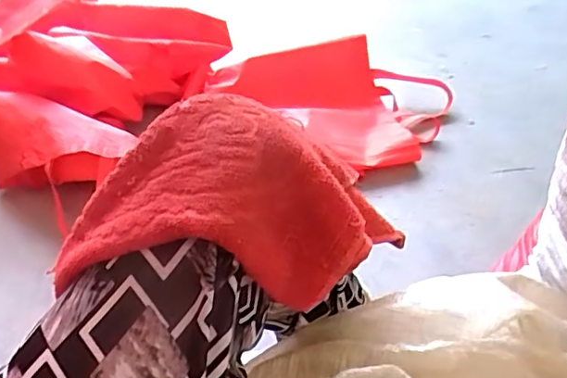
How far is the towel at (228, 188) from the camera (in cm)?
43.1
